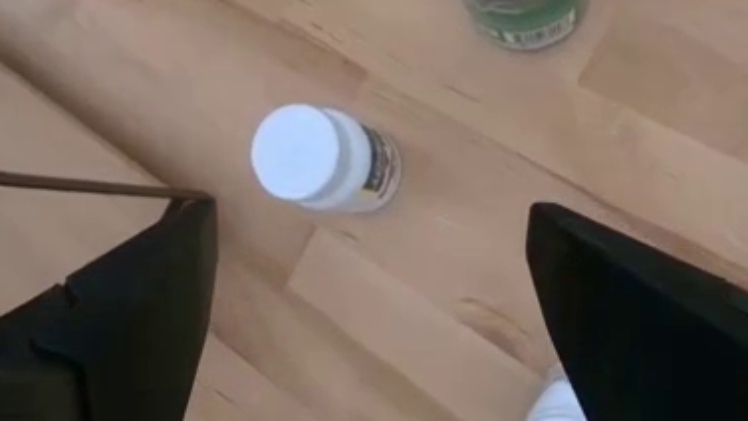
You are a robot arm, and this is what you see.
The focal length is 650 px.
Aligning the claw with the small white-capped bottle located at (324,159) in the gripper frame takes 0.3 in to the left and 2.4 in down.
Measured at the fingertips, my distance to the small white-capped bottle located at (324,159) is 6.9 in.
